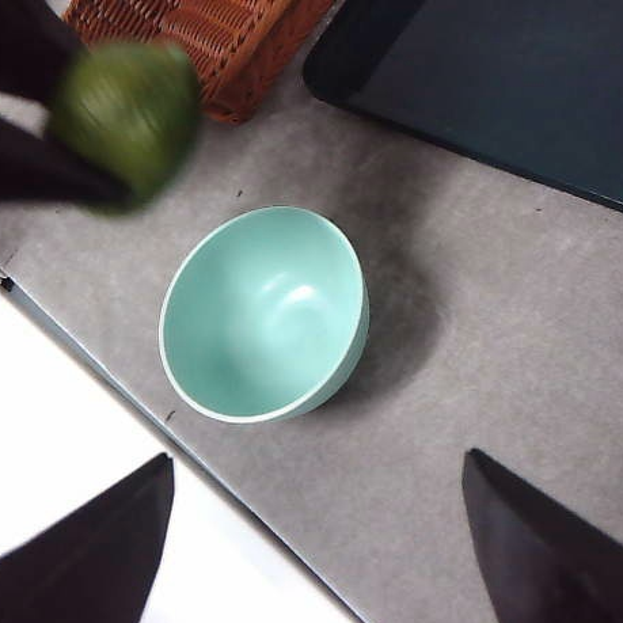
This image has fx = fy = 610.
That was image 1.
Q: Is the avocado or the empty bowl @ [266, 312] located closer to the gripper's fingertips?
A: The avocado
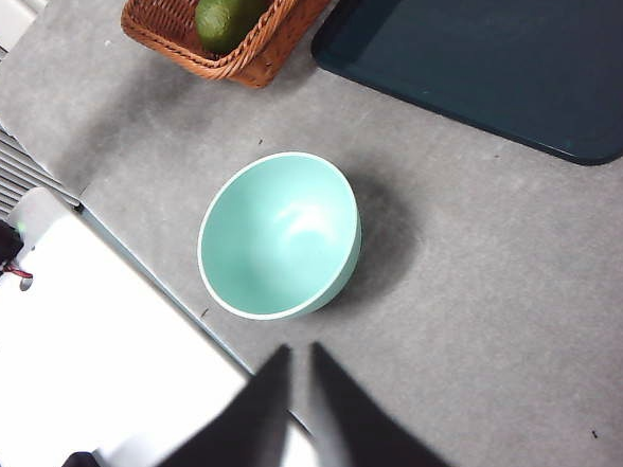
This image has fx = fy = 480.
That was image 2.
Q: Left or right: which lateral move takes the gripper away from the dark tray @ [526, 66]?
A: Left
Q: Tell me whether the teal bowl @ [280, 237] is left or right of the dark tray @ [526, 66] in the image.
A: Left
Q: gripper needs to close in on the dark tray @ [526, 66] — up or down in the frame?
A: Up
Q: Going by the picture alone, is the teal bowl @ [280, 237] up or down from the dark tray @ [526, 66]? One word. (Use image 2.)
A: Down
